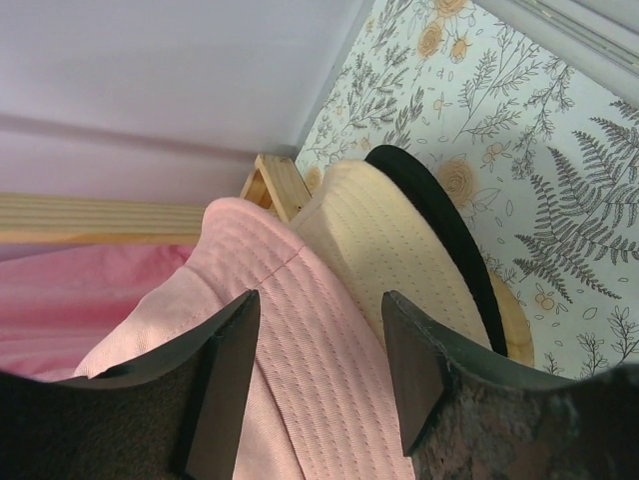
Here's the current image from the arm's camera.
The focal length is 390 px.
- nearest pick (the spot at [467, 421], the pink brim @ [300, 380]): the spot at [467, 421]
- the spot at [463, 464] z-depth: 0.069 m
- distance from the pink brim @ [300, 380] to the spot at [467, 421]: 0.111 m
